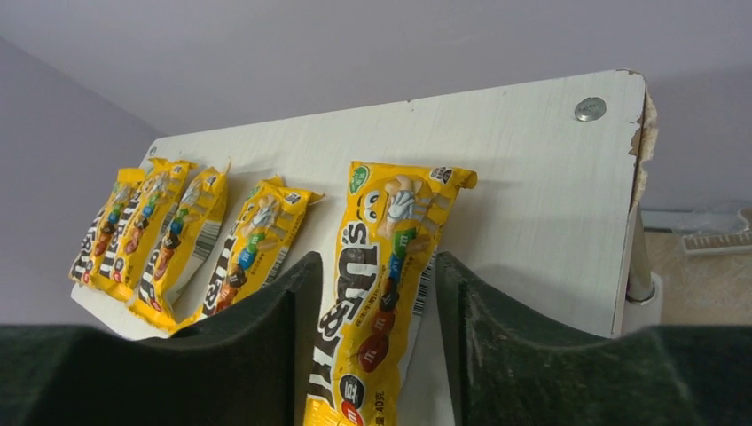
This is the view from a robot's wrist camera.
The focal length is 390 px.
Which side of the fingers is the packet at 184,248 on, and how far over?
Roughly 0.137 meters left.
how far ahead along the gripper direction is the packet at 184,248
0.069 meters ahead.
